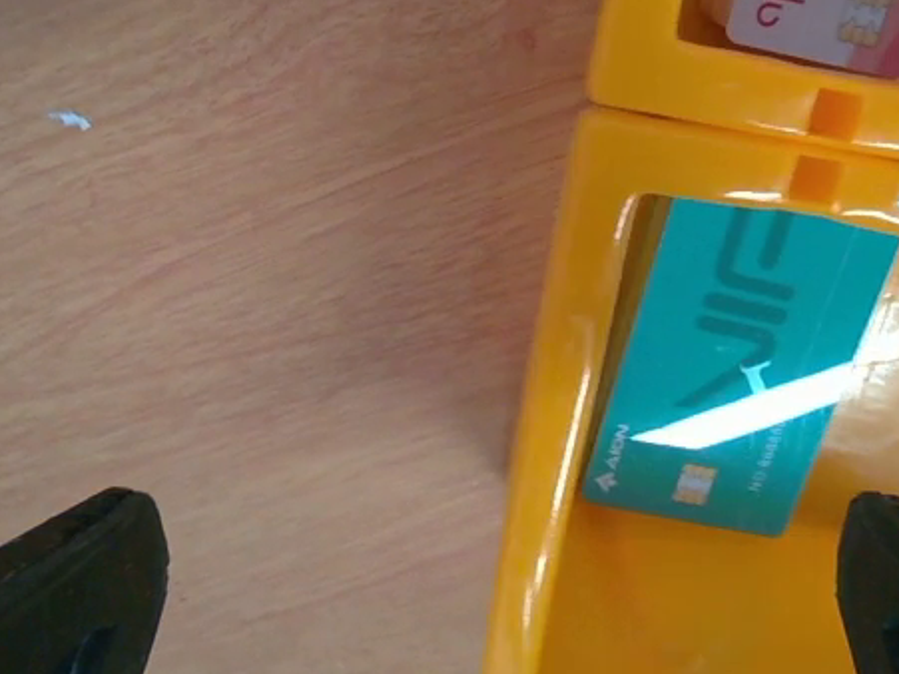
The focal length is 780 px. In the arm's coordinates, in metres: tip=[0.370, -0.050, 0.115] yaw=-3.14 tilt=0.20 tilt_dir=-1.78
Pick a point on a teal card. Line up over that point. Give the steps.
Teal card: pixel (756, 304)
Spot straight below the gripper: (486, 282)
Error right in the picture ≈ 0.061 m
Error up in the picture ≈ 0.002 m
Picture right, in the arm's axes = (cos(yaw), sin(yaw)) = (cos(-3.14), sin(-3.14)) = (-1.000, -0.002)
Picture up, in the arm's axes = (-sin(yaw), cos(yaw)) = (0.002, -1.000)
Move = error right × picture right + error up × picture up = 0.061 × (-1.000, -0.002) + 0.002 × (0.002, -1.000) = (-0.061, -0.002) m
New position = tip + move = (0.370, -0.050) + (-0.061, -0.002) = (0.309, -0.052) m
Length of the move = √((-0.061)² + (-0.002)²) = 0.061 m
Lined up to begin with (within 0.02 m)? 0.061 ≥ 0.02, so no
